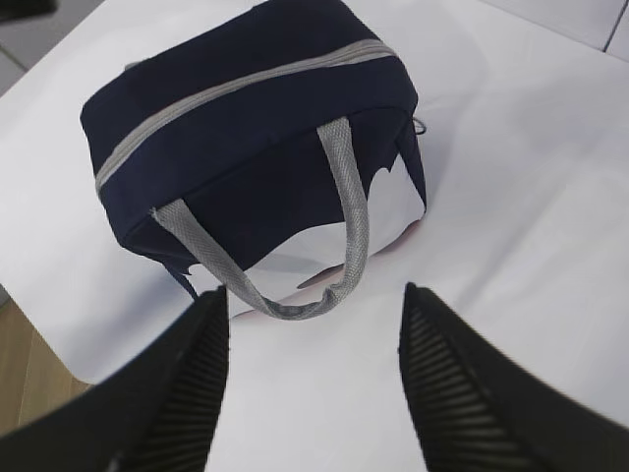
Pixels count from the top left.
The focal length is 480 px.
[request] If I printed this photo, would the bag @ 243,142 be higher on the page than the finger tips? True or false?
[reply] True.
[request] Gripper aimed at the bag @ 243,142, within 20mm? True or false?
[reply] false
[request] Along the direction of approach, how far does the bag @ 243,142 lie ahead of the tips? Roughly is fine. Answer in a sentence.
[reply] The along-axis distance from the fingertips to the bag @ 243,142 works out to 176mm.
